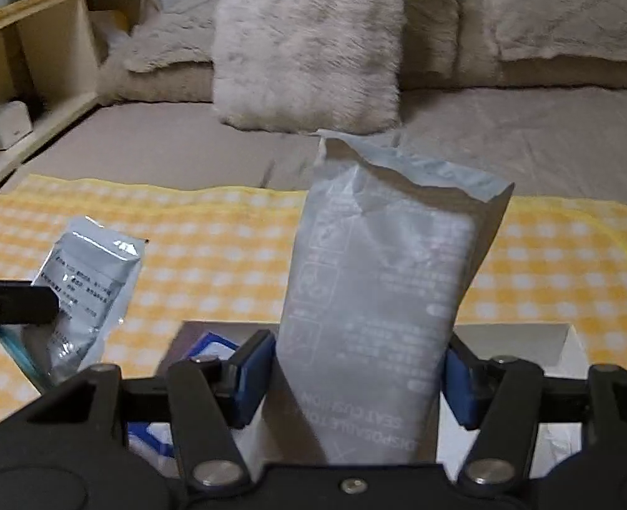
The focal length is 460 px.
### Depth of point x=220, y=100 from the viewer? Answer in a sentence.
It's 81.1 cm away.

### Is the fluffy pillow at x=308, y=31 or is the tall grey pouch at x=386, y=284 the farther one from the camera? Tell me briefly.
the fluffy pillow

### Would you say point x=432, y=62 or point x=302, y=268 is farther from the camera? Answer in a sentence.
I think point x=432, y=62.

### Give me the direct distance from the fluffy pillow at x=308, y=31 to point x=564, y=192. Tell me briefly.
Best guess: 46.2 cm.

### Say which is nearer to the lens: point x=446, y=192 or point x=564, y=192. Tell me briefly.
Looks like point x=446, y=192.

